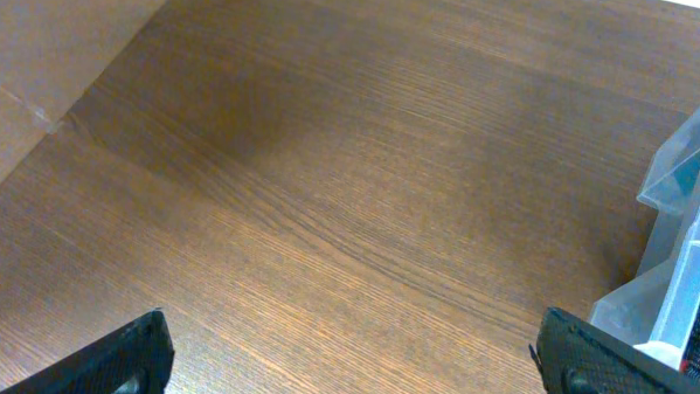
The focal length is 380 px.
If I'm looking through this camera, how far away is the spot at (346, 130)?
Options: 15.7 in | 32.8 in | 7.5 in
15.7 in
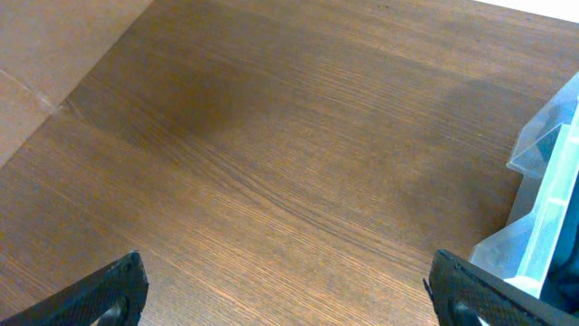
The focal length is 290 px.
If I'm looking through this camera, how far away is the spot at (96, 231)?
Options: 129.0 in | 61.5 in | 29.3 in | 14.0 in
14.0 in
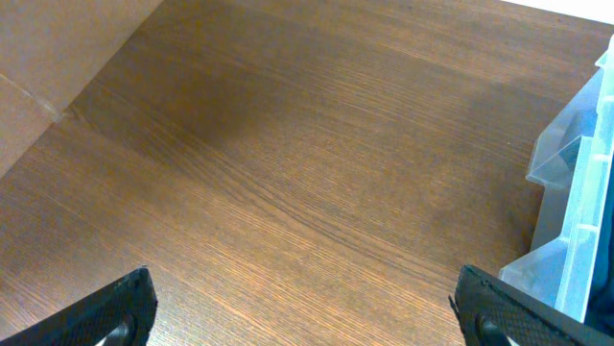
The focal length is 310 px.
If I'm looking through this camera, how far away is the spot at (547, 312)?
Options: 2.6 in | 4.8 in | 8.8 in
2.6 in
